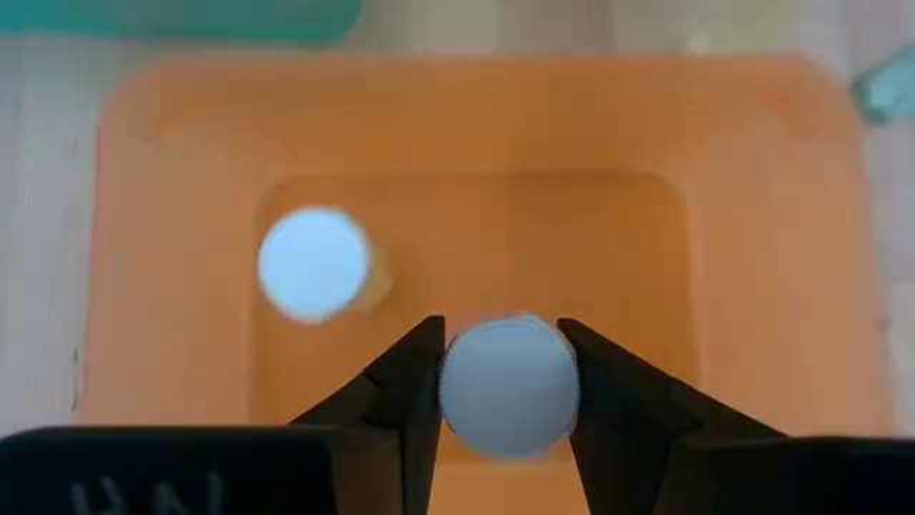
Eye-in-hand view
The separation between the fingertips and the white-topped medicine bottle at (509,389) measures 0.025 m.
